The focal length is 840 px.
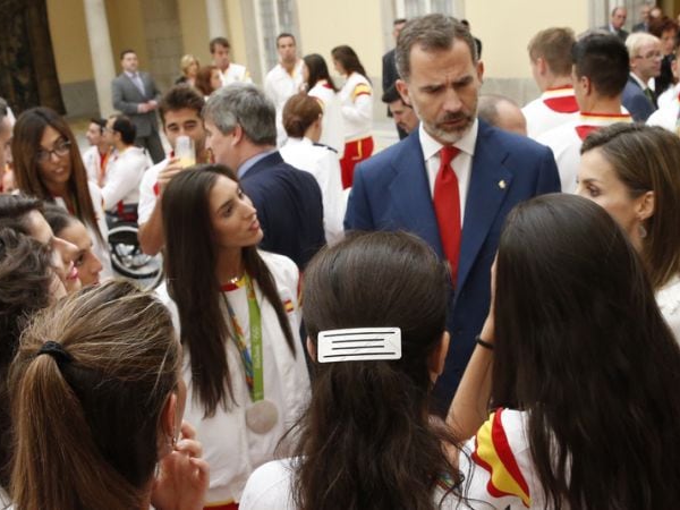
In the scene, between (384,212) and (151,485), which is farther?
(384,212)

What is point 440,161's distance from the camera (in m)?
2.74

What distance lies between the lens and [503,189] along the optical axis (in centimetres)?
264

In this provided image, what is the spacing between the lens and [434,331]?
5.01 feet

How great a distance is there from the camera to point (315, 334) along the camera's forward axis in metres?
1.54

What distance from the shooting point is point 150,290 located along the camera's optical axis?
1.62 metres

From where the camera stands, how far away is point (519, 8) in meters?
11.9

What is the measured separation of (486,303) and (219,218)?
866mm

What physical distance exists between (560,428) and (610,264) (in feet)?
1.01

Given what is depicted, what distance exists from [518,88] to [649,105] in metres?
6.87

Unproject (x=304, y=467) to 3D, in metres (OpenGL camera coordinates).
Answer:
(-0.06, -0.37, -1.44)

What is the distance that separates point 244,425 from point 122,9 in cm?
2090

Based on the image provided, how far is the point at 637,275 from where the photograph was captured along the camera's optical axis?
1.52 meters

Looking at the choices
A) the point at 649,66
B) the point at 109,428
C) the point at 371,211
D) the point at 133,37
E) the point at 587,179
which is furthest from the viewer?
the point at 133,37

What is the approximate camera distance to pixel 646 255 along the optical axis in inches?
87.6

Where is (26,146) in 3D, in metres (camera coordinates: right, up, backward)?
(-1.36, 0.47, -3.64)

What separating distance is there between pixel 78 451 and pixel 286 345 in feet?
4.31

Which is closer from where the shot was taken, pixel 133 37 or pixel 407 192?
pixel 407 192

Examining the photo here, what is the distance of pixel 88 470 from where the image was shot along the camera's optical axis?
1289mm

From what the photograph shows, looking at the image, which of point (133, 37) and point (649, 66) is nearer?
point (649, 66)

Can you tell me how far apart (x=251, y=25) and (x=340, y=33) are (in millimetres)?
2955

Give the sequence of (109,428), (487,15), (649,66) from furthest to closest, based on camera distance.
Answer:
(487,15) > (649,66) > (109,428)

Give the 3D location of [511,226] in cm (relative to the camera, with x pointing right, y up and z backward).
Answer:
(32, 5, -157)
